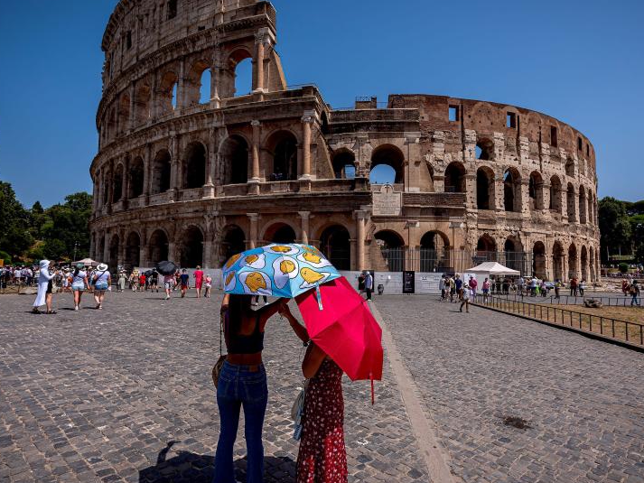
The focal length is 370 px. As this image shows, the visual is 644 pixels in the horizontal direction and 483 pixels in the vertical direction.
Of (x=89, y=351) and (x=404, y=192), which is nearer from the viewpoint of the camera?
(x=89, y=351)

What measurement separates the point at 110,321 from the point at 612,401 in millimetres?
11676

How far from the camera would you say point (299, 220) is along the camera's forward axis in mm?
22991

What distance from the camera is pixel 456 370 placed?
277 inches

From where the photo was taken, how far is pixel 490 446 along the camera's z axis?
420 cm

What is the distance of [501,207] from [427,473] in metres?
30.4

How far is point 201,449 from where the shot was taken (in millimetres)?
3820

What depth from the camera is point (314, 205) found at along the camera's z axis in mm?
22717

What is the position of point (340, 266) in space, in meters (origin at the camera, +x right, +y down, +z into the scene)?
(1.14, 1.59, 23.84)

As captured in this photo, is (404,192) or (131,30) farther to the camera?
(131,30)

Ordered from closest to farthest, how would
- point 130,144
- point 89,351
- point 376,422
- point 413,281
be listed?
1. point 376,422
2. point 89,351
3. point 413,281
4. point 130,144

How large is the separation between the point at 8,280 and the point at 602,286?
52.7 metres

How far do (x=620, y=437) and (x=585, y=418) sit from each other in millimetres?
537

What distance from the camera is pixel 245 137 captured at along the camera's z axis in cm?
2408

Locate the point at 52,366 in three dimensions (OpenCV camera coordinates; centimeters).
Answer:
(-470, 216, 626)

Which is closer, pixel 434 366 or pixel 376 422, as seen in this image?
pixel 376 422

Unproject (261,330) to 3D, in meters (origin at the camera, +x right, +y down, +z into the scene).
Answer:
(-0.46, 0.66, 2.74)

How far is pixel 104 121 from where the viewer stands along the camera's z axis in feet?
114

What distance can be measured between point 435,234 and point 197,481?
24785 millimetres

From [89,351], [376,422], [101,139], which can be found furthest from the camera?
[101,139]

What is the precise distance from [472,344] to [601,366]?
97.7 inches

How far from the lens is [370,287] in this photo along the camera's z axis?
2024cm

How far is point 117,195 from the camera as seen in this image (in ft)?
106
